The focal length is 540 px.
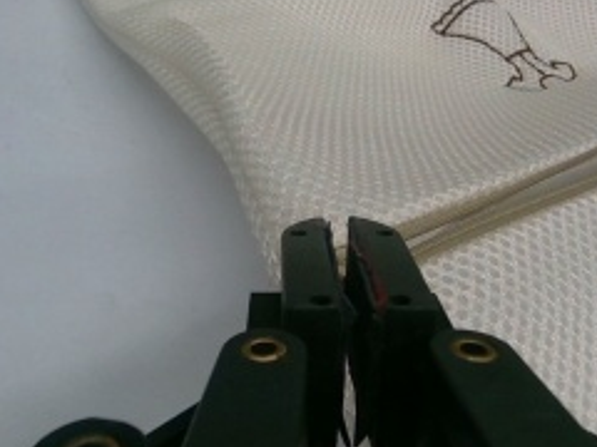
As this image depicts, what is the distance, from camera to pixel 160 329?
189 mm

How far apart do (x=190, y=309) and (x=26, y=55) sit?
0.527ft

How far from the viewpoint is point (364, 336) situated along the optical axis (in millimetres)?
86

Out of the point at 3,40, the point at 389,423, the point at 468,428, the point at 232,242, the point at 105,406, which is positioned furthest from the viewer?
the point at 3,40

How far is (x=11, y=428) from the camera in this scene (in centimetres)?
16.3

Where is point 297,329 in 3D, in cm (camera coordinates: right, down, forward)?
(0.0, 1.6, 8.0)

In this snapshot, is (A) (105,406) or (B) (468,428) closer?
(B) (468,428)

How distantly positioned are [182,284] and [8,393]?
6.7 centimetres

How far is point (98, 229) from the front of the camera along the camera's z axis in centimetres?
20.9

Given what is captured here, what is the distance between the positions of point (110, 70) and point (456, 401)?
0.246 metres

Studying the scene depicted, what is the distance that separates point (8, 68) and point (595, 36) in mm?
312

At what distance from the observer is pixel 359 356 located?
0.088 metres

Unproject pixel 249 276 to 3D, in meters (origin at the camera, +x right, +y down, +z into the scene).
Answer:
(-0.019, 0.021, 0.206)

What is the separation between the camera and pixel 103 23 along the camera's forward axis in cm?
27.2

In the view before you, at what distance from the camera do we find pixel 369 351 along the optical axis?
8.3 centimetres

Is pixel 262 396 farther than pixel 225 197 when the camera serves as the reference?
No

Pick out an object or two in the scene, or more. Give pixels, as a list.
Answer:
- mesh (453, 110)

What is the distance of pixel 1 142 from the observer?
0.746 feet
